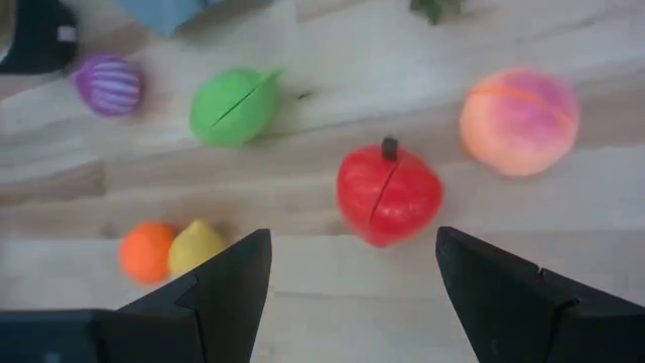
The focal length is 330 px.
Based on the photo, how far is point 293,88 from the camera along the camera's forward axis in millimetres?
243

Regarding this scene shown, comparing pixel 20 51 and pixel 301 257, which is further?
pixel 20 51

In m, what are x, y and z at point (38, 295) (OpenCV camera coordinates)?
(-0.348, 0.137, 0.397)

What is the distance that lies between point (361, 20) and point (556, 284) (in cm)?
20.4

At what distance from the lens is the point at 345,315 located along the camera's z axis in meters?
0.24

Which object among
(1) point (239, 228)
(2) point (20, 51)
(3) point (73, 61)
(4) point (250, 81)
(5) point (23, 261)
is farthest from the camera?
(5) point (23, 261)

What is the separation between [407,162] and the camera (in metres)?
0.17

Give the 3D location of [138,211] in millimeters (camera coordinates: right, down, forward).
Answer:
(-180, 26, 317)

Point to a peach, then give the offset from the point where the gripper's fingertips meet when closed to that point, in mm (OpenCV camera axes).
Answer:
(519, 120), offset (80, -48, 42)

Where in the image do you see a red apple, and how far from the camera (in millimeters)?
(388, 195), 169 millimeters

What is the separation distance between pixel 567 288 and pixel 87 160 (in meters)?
0.41

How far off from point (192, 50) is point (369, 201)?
0.21 meters

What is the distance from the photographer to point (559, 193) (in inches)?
7.15

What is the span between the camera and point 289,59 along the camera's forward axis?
24.3 centimetres

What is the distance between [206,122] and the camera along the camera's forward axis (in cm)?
22.6

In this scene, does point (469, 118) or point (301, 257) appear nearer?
point (469, 118)

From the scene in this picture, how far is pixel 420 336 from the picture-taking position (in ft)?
0.71

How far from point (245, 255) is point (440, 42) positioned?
18.3 centimetres

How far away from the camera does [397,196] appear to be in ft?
0.55
